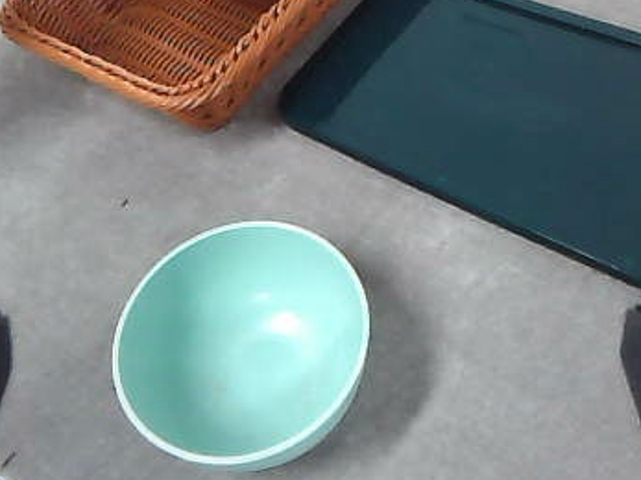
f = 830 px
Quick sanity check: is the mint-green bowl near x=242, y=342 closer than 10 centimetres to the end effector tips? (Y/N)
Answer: N
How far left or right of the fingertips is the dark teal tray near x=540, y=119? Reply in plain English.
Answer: The lateral move that lines the hand up with the dark teal tray near x=540, y=119 is 13.2 centimetres to the right.
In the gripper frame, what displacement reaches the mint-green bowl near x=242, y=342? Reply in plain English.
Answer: Measured from the fingertips in the gripper's own frame, the mint-green bowl near x=242, y=342 lies 3.8 centimetres to the left, 18.7 centimetres down and 26.2 centimetres forward.
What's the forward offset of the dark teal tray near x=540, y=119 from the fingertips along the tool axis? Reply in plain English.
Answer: The gripper's remaining advance to be level with the dark teal tray near x=540, y=119 is 35.8 centimetres.
